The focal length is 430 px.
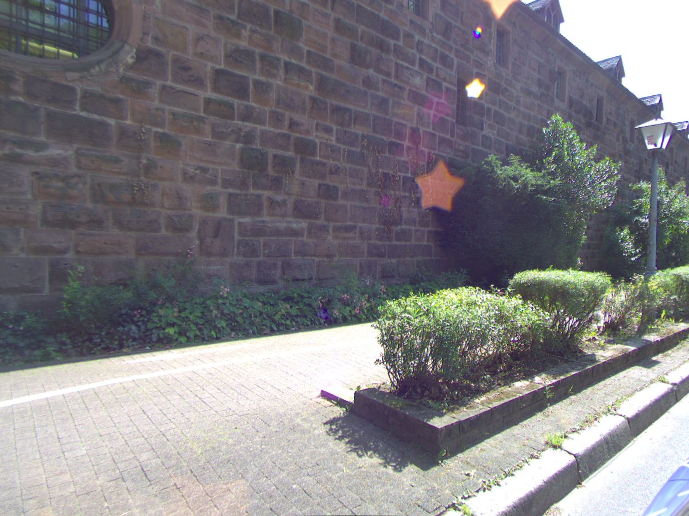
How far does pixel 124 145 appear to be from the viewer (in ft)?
20.9

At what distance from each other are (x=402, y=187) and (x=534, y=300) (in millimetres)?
5891

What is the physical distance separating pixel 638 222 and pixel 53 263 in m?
21.2

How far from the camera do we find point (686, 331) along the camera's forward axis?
6.29m

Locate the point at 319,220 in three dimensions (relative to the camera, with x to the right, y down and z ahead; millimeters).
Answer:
(-514, -747, 8811)

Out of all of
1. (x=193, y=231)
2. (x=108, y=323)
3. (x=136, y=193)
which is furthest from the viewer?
(x=193, y=231)

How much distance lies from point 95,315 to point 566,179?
12.2 metres

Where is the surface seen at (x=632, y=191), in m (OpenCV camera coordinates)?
(13.69, -3.06, 20.04)

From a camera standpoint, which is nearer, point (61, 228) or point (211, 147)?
point (61, 228)

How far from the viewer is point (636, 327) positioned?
21.0ft

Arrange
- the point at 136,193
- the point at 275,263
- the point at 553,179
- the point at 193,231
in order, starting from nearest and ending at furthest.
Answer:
the point at 136,193 < the point at 193,231 < the point at 275,263 < the point at 553,179

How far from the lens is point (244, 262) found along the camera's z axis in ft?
25.4

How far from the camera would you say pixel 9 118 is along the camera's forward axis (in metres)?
5.52

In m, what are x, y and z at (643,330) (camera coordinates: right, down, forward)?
(4.37, 1.02, 6.16)

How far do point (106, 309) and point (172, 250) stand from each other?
1.54 m

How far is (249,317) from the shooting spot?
20.9 ft

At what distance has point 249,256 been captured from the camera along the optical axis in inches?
307

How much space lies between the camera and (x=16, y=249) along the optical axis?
5.65 metres

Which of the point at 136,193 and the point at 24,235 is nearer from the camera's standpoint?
the point at 24,235

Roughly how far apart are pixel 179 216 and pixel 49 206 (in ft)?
5.63

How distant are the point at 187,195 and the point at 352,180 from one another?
12.0 feet

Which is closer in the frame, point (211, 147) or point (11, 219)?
point (11, 219)

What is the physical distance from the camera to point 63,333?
17.9 ft
